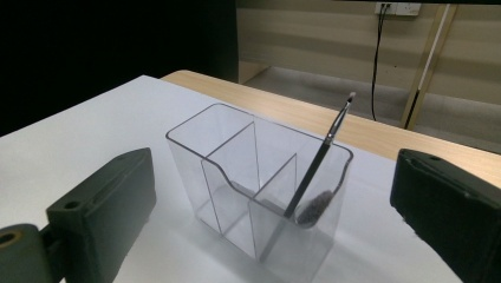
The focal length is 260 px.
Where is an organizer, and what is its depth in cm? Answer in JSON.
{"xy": [244, 156], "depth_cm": 21.9}
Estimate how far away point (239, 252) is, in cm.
22.3
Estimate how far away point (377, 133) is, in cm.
37.0
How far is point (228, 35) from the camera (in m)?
1.23
